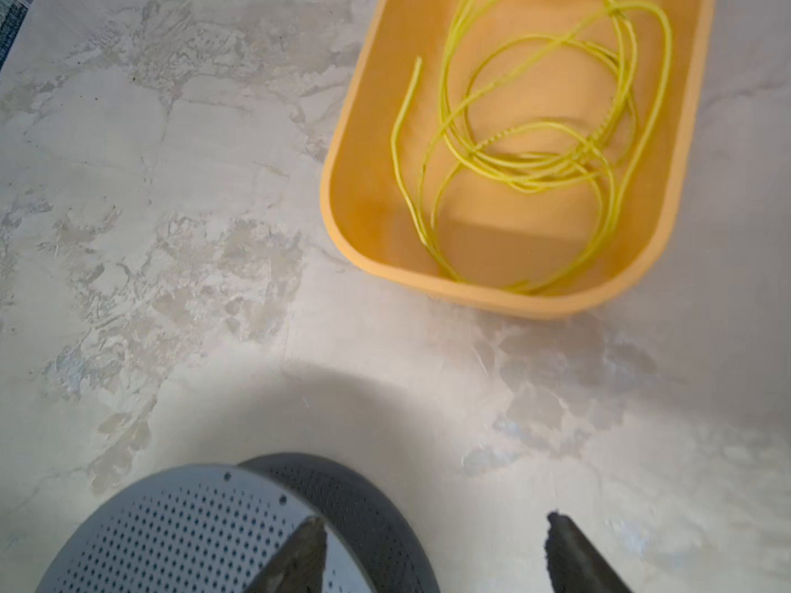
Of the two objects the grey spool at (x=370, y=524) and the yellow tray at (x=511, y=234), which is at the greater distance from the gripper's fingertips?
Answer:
the yellow tray
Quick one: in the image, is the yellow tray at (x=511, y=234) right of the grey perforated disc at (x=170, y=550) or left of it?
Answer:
right
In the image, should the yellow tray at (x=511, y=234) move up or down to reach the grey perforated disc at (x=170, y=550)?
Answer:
down
